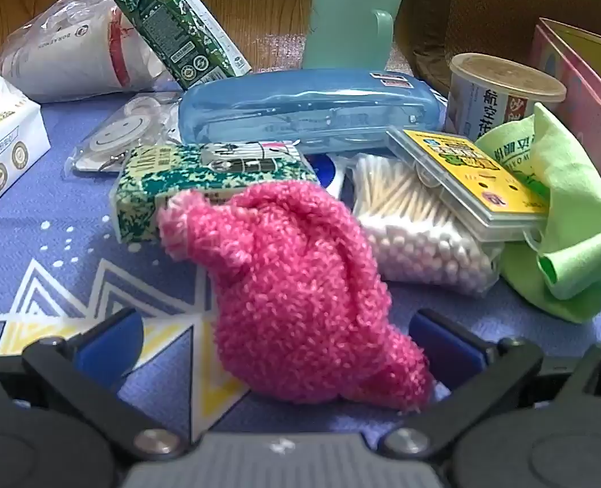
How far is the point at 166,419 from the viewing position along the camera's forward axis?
12.2 centimetres

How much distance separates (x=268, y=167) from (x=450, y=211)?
76mm

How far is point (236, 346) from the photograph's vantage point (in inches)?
4.22

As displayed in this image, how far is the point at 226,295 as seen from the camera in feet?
0.355

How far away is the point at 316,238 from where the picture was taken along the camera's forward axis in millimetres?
109

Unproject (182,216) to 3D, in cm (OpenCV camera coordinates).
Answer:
(-2.8, -0.6, 9.9)

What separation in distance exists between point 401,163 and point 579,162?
0.280ft

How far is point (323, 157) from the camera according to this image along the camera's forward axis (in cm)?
22.1

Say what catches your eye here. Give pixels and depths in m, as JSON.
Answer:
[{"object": "green patterned tissue pack", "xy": [203, 177], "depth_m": 0.150}, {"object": "green carton", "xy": [181, 23], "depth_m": 0.279}, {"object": "fuzzy pink sock", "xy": [300, 280], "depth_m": 0.103}, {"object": "teal mug", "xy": [354, 17], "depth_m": 0.309}, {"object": "light green cloth", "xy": [563, 217], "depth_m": 0.139}, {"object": "blue plastic case", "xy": [306, 109], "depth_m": 0.210}]

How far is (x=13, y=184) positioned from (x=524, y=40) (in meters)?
0.523

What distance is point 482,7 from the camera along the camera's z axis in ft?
1.256

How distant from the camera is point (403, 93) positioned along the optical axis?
8.63 inches

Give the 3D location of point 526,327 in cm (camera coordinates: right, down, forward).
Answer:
(9.2, 3.5, 15.3)

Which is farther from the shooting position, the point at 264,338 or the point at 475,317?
the point at 475,317

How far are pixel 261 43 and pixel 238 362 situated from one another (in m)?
0.397

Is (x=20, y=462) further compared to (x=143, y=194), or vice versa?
(x=143, y=194)

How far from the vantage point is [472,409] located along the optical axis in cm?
7.0

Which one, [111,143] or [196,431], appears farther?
[111,143]
